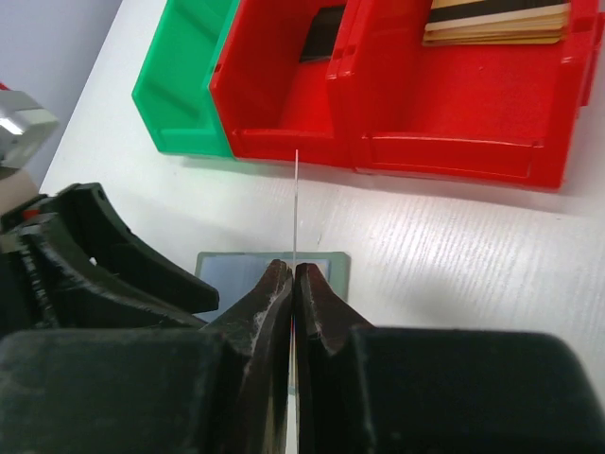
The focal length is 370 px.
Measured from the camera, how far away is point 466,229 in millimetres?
230

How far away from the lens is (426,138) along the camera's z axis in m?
0.214

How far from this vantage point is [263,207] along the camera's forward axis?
0.328m

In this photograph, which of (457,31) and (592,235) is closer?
(592,235)

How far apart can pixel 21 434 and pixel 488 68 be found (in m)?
0.293

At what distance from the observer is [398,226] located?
0.835ft

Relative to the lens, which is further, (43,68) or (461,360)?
(43,68)

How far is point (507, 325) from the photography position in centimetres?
20.3

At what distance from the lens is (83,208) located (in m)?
0.240

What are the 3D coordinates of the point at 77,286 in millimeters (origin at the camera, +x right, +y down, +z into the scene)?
(-115, 32, 190)

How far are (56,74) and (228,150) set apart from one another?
0.547m

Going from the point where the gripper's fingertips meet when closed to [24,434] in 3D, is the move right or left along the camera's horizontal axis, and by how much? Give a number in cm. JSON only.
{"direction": "left", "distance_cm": 1.8}

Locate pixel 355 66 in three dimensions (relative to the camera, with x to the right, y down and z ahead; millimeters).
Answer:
(32, -92, 215)

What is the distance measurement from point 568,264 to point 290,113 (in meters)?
0.241

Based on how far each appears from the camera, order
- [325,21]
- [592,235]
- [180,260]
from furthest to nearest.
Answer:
[180,260], [325,21], [592,235]

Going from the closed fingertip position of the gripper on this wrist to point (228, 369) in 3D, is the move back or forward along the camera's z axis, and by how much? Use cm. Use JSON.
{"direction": "back", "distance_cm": 11.1}

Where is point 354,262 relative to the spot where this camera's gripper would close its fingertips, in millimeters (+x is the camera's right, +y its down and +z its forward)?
(42, 9, 116)

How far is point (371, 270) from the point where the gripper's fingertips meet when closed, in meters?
0.119

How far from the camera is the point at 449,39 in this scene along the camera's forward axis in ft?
0.866

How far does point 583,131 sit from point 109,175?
50.8 centimetres

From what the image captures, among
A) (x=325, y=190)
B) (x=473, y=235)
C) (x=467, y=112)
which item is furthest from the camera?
(x=325, y=190)

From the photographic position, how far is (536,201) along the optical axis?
0.697 feet

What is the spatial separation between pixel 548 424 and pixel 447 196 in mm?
230

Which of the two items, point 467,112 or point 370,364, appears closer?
point 370,364

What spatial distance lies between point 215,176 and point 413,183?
0.670 ft

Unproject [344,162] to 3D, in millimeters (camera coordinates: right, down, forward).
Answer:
(31, -43, 256)

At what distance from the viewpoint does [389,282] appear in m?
0.247
